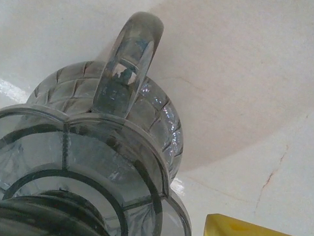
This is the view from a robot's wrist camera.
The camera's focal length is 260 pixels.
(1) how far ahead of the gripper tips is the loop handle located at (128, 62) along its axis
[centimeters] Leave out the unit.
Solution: 2.8
